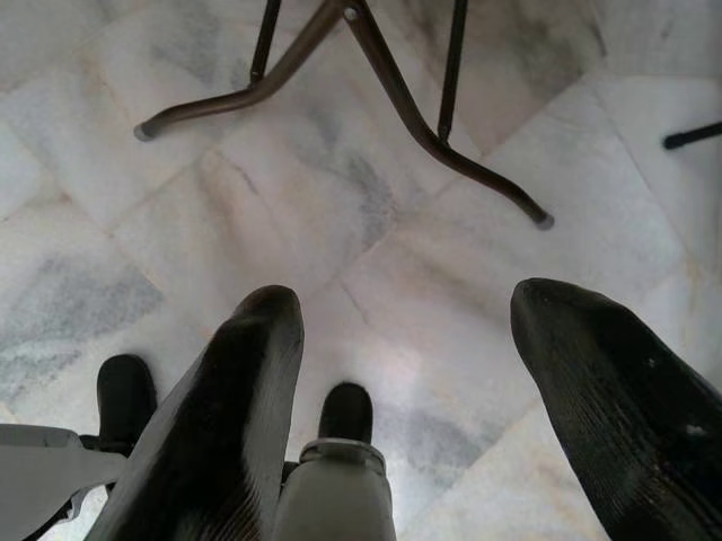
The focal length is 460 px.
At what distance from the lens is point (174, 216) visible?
2.204 ft

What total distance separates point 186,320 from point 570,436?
63.6 cm

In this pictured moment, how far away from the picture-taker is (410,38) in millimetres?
752

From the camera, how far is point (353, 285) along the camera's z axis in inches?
26.41

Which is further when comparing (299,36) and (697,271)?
(697,271)

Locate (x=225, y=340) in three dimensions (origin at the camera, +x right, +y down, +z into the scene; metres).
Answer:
(-0.022, 0.012, 0.071)

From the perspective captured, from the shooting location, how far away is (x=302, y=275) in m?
0.669

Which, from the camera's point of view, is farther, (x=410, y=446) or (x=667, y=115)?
(x=667, y=115)

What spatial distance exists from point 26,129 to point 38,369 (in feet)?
1.186

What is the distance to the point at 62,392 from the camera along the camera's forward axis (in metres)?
0.620

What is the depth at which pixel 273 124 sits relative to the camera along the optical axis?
0.706m

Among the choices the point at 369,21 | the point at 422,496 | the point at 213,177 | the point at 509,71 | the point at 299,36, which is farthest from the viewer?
the point at 509,71

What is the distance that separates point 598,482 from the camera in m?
0.071

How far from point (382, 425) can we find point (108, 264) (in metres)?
0.457

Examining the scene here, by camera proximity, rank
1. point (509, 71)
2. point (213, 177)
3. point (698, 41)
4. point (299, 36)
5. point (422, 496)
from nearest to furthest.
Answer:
point (299, 36) → point (422, 496) → point (213, 177) → point (509, 71) → point (698, 41)

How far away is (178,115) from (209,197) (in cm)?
12.3

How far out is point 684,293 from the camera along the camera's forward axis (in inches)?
27.91

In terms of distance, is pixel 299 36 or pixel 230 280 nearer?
pixel 299 36

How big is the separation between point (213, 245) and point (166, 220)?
81 mm

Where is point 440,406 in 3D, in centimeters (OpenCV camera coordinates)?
(11.0, 19.7, 64.6)

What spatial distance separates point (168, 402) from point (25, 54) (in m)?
0.886

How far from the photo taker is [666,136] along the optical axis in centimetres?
77.0

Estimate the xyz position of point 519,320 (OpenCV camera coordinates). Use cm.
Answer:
(3.5, 1.2, 10.1)
